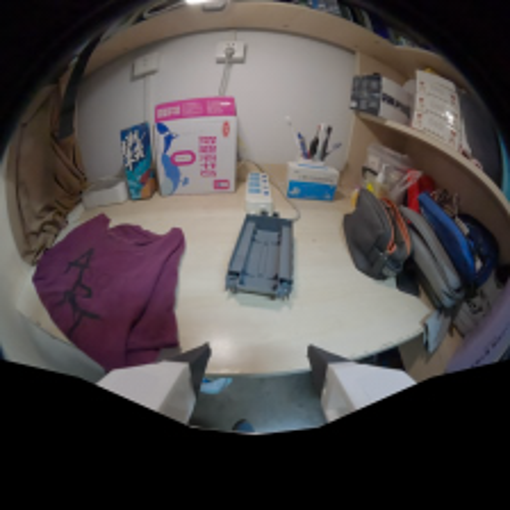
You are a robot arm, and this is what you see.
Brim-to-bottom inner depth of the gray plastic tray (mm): 27
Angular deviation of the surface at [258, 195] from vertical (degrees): 88
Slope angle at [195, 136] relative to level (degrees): 89
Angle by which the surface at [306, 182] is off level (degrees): 88
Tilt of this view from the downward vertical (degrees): 48
